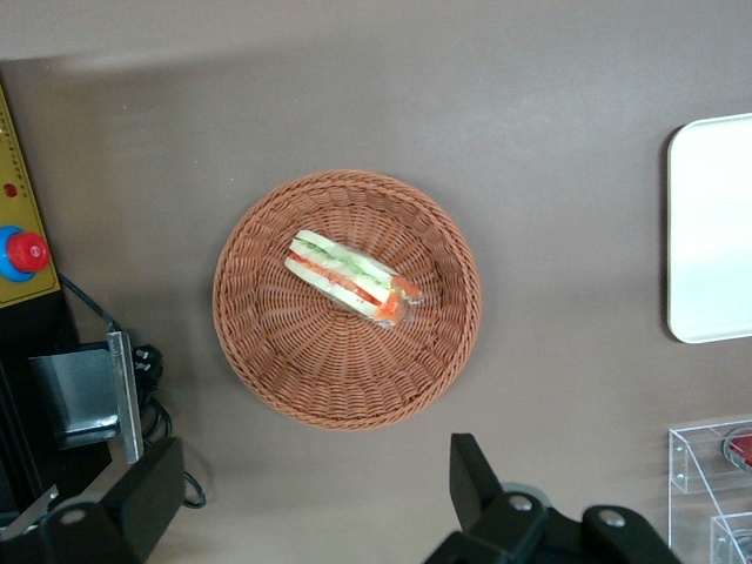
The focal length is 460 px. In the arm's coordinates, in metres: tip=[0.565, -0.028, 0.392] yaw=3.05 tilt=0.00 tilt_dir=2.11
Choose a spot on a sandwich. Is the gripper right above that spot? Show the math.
Sandwich: pixel (350, 275)
Going straight down, the gripper lands at: (364, 296)
Gap right in the image ≈ -0.013 m
Gap up in the image ≈ 0.018 m
Image right, in the arm's axes = (cos(yaw), sin(yaw)) = (cos(3.05), sin(3.05)) = (-0.996, 0.091)
Image up, in the arm's axes = (-sin(yaw), cos(yaw)) = (-0.091, -0.996)
Move = gap right × image right + gap up × image up = -0.013 × (-0.996, 0.091) + 0.018 × (-0.091, -0.996) = (0.011, -0.019) m
Goal = tip + move = (0.565, -0.028) + (0.011, -0.019) = (0.576, -0.047) m
Length of the move = √(0.011² + (-0.019)²) = 0.022 m
Lined up (within 0.02 m)? 0.022 ≥ 0.02, so no
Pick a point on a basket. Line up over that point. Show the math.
Basket: pixel (269, 351)
Going straight down, the gripper lands at: (364, 296)
Gap right in the image ≈ -0.118 m
Gap up in the image ≈ -0.086 m
Image right, in the arm's axes = (cos(yaw), sin(yaw)) = (cos(3.05), sin(3.05)) = (-0.996, 0.091)
Image up, in the arm's axes = (-sin(yaw), cos(yaw)) = (-0.091, -0.996)
Move = gap right × image right + gap up × image up = -0.118 × (-0.996, 0.091) + (-0.086) × (-0.091, -0.996) = (0.125, 0.075) m
Goal = tip + move = (0.565, -0.028) + (0.125, 0.075) = (0.690, 0.047) m
Length of the move = √(0.125² + 0.075²) = 0.146 m
Lined up before moving (within 0.02 m)? 0.146 ≥ 0.02, so no
